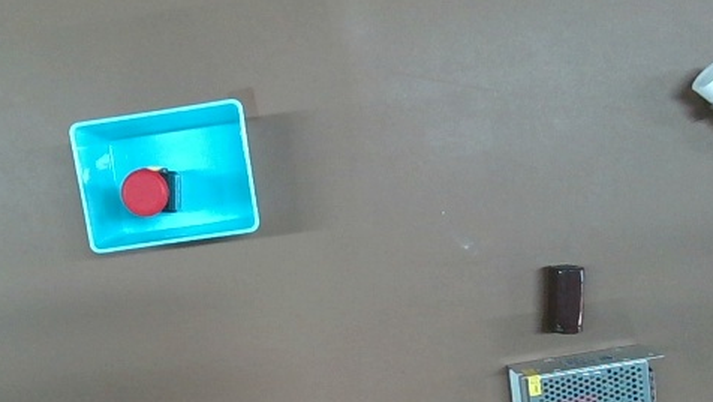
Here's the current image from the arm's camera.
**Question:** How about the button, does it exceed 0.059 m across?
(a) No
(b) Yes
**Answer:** a

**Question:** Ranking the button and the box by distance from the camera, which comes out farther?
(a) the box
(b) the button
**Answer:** a

